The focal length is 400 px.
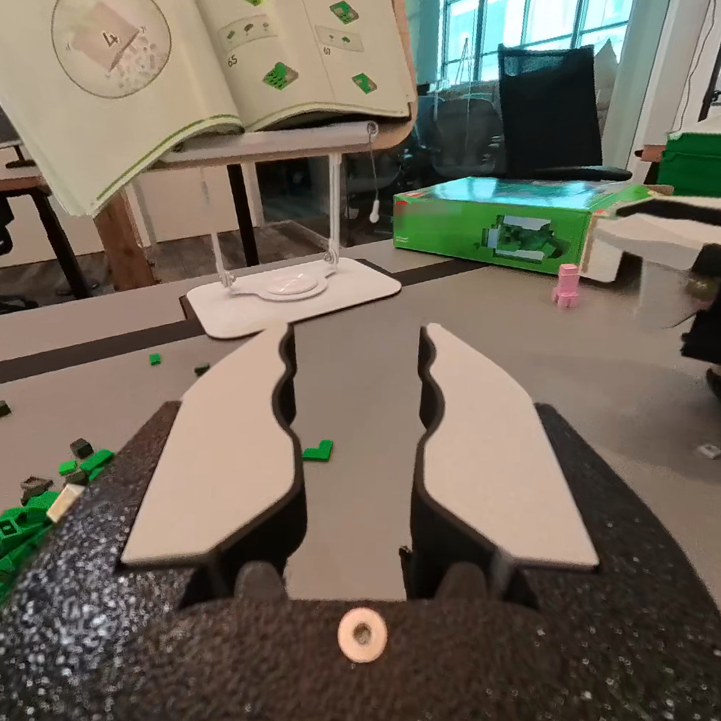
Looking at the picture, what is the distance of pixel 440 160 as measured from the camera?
3506mm

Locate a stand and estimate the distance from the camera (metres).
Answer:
[294,292], 0.452 metres

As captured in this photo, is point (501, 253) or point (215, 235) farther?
point (501, 253)

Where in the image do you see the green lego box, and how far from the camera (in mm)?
(490, 219), 500 mm

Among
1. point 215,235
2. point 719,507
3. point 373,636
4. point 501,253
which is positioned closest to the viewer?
point 373,636

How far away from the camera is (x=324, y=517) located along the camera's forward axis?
20.8cm

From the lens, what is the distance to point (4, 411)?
296 mm

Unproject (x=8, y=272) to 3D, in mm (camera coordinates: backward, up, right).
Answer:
(-2989, 655, -2646)

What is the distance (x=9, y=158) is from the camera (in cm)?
269.5

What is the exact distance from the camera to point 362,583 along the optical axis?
0.178 m

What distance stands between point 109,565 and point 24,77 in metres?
0.400

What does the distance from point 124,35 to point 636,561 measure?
0.413m

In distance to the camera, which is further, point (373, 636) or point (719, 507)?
point (719, 507)

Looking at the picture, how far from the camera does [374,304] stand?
0.441 m

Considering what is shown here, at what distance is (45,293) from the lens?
2.507m

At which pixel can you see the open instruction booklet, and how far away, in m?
(170,18), 0.300 m

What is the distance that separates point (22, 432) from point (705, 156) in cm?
85.3

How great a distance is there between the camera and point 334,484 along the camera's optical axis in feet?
0.743

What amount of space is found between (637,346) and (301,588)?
1.054ft

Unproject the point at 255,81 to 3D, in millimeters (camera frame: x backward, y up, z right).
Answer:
(-342, 239, -90)
